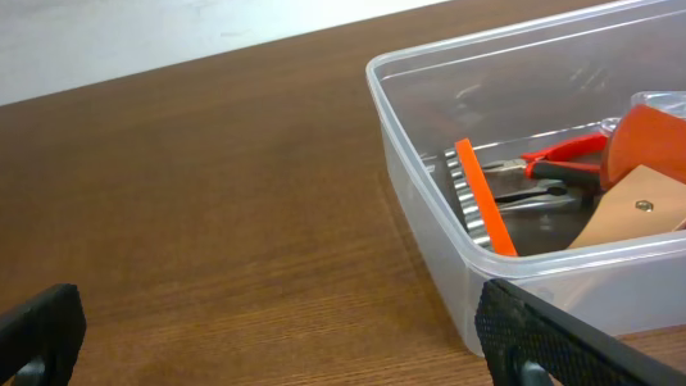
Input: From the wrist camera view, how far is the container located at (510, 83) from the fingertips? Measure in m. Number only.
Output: 0.286
